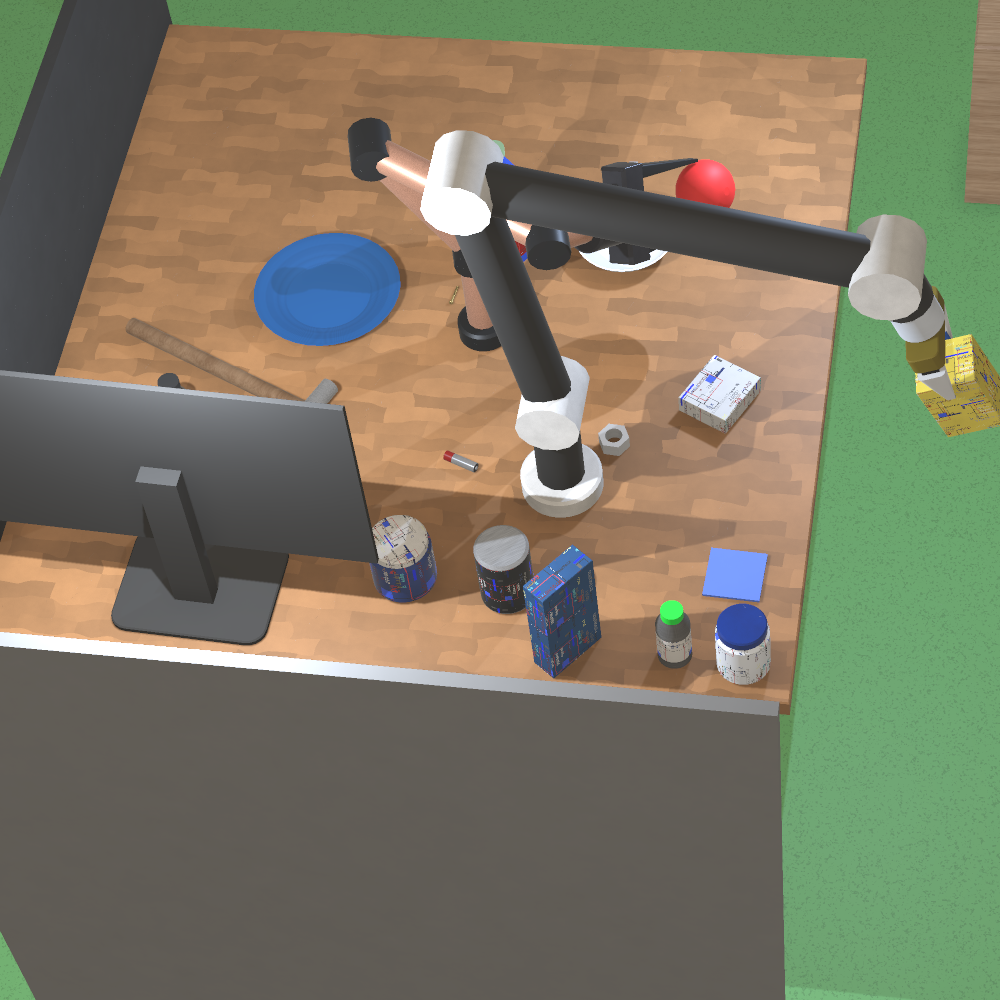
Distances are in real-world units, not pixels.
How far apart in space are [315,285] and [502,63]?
52.0 centimetres

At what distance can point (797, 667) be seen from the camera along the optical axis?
4.555m

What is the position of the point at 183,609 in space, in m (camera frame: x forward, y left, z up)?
(3.725, 0.430, -0.149)

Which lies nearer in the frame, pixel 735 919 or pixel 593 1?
pixel 735 919

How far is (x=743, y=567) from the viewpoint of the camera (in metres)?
3.688

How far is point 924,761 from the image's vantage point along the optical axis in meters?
4.428

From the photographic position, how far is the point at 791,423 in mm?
3828

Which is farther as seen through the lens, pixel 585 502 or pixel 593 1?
pixel 593 1

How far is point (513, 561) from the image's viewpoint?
3.599 meters

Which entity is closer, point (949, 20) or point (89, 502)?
point (89, 502)

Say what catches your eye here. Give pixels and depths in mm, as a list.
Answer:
- monitor [185, 492]: 3550 mm
- jar [742, 644]: 3507 mm

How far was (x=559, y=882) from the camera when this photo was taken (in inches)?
142.01

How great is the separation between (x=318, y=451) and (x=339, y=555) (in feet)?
0.750

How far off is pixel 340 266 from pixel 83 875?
96.9cm

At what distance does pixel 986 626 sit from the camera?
14.988ft

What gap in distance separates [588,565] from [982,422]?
53.5 cm

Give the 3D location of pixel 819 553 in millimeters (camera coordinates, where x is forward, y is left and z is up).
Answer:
(4686, -546, -91)

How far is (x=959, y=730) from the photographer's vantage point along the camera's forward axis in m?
4.455
